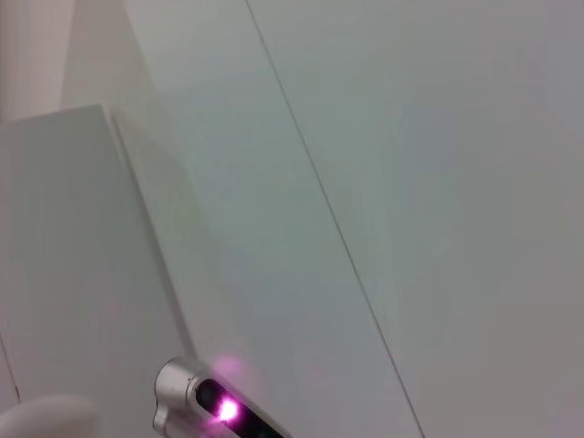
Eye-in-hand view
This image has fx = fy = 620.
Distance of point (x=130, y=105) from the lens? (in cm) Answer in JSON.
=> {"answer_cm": 124.6}
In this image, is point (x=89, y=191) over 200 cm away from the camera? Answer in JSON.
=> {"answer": false}
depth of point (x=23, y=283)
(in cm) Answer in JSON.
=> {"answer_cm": 133.4}
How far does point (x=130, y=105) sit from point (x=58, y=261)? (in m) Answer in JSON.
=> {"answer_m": 0.381}
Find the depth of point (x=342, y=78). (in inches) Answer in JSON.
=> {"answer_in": 24.2}
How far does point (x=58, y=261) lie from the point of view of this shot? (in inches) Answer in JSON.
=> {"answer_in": 53.0}
